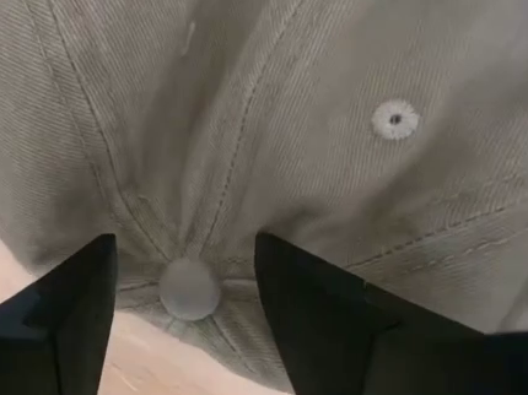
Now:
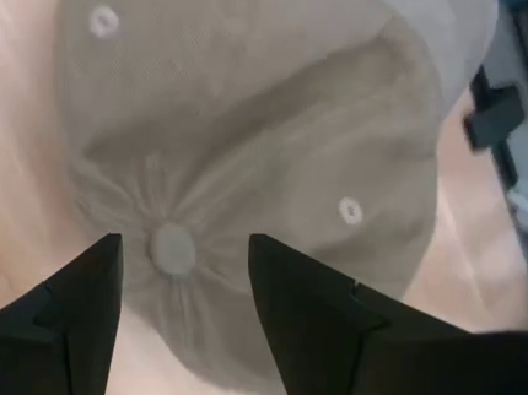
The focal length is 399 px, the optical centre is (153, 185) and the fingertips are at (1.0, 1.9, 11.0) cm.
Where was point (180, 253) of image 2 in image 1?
[197, 292]
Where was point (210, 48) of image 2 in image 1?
[58, 92]
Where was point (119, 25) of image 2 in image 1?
out of view
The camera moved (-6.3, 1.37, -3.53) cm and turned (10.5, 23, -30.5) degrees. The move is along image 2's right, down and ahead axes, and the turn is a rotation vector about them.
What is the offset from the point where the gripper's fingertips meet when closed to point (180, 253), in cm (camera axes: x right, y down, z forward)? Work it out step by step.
In image 1: (197, 292)
Lens distortion: small
With the camera's turn undone = (197, 292) rotated by (-10.5, -23, 30.5) degrees = (-55, 346)
Disparity in x = -55 − 180 = -235 px
Pixels from centre = -55 − 153 = -208 px
Depth = (focal length × move right − pixels from centre × move ahead) / disparity = (399 × (-6.3) − (-208) × (-3.53)) / (-235) = (-2513.7 − 734.24) / (-235) = -3247.94 / (-235) = 13.8 cm
Right of the camera = (x − centre x) × depth / focal length = (180 − 153) × 13.8 / 399 = 0.9 cm
Down from the camera = (y − centre y) × depth / focal length = (253 − 185) × 13.8 / 399 = 2.4 cm
Offset = (right, down, depth) − fingertips = (0.9, 2.4, 13.8) − (1.0, 1.9, 11.0) = (-0.1, 0.5, 2.8) cm
Would the fingertips close on that exact spot? no
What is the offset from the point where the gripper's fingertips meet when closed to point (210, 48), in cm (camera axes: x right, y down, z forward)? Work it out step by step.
In image 1: (58, 92)
Lens distortion: small
With the camera's turn undone = (58, 92) rotated by (-10.5, -23, 30.5) degrees = (-70, 70)
Disparity in x = -70 − 210 = -280 px
Pixels from centre = -70 − 153 = -223 px
Depth = (focal length × move right − pixels from centre × move ahead) / disparity = (399 × (-6.3) − (-223) × (-3.53)) / (-280) = (-2513.7 − 787.19) / (-280) = -3300.89 / (-280) = 11.8 cm
Right of the camera = (x − centre x) × depth / focal length = (210 − 153) × 11.8 / 399 = 1.7 cm
Down from the camera = (y − centre y) × depth / focal length = (48 − 185) × 11.8 / 399 = -4.1 cm
Offset = (right, down, depth) − fingertips = (1.7, -4.1, 11.8) − (1.0, 1.9, 11.0) = (0.7, -6.0, 0.8) cm
Would the fingertips close on that exact spot? no
